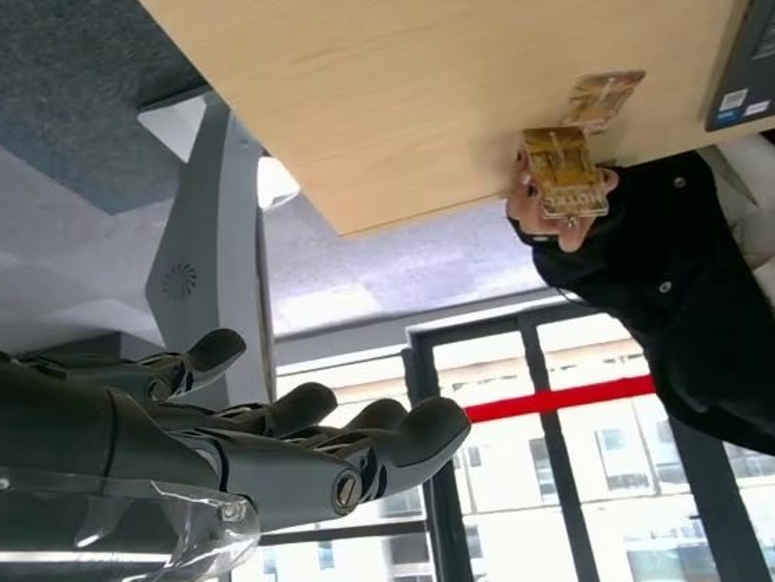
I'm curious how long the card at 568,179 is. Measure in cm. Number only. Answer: 8.2
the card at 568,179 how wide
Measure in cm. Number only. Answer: 5.1
